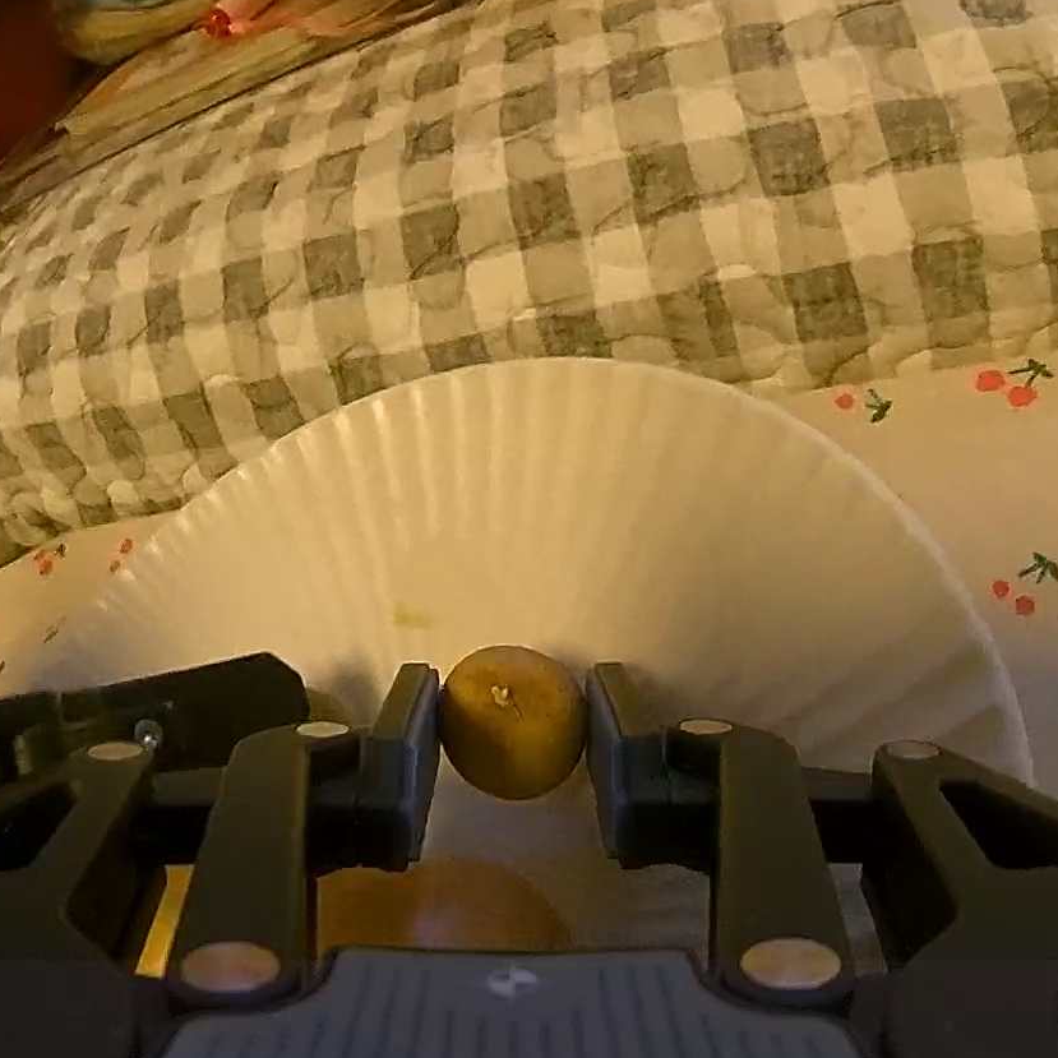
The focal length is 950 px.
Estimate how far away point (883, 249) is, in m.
0.197
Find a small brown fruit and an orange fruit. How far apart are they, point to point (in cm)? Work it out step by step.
Small brown fruit: pixel (513, 735), depth ≈ 12.3 cm
Orange fruit: pixel (447, 905), depth ≈ 12.5 cm
Gap across the image ≈ 2.8 cm
Depth gap = 12.5 - 12.3 = 0.2 cm
Distance = sqrt(gap across the image^2 + depth gap^2) = sqrt(2.8^2 + 0.2^2) = 2.8 cm
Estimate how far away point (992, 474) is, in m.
0.179
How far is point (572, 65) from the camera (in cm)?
23.8
